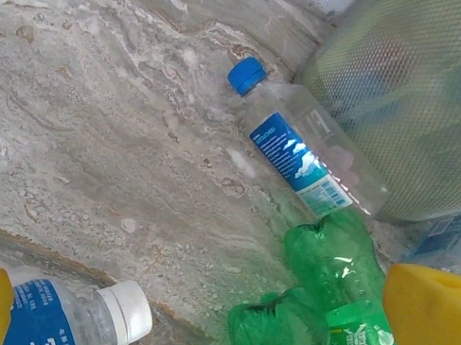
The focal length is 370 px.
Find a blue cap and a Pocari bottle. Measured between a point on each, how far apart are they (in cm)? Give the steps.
Blue cap: at (247, 72), depth ≈ 31.3 cm
Pocari bottle: at (287, 124), depth ≈ 28.8 cm
Offset in the image plane ≈ 5.3 cm
Depth offset = 31.3 − 28.8 = 2.5 cm
Total distance = √(offset in the image plane² + depth offset²) = √(5.3² + 2.5²) = 5.9 cm
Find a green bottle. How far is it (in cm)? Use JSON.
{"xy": [281, 334], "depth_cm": 20.9}
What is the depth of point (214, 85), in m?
0.34
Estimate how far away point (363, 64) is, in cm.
29.0
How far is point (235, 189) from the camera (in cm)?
30.2
